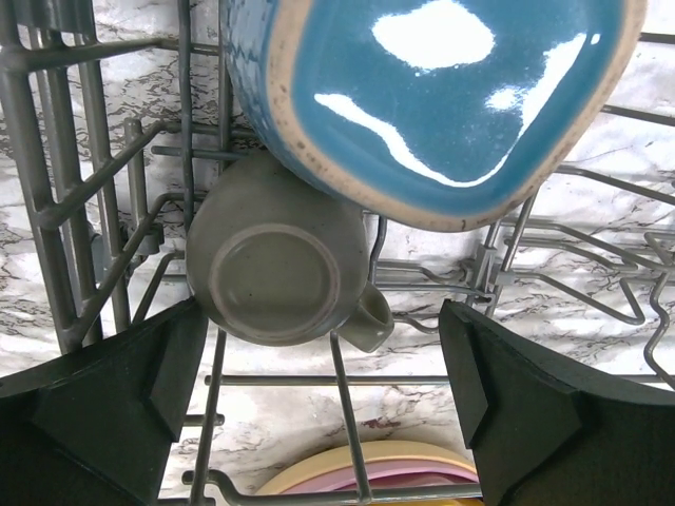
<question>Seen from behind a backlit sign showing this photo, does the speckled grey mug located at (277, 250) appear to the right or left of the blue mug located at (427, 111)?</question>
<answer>Right.</answer>
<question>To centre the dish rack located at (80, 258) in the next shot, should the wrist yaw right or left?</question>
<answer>Left.</answer>
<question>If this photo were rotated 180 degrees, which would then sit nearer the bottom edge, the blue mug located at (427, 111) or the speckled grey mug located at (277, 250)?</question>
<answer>The blue mug.</answer>
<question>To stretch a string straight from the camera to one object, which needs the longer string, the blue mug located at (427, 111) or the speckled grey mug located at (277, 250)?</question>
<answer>The speckled grey mug.</answer>
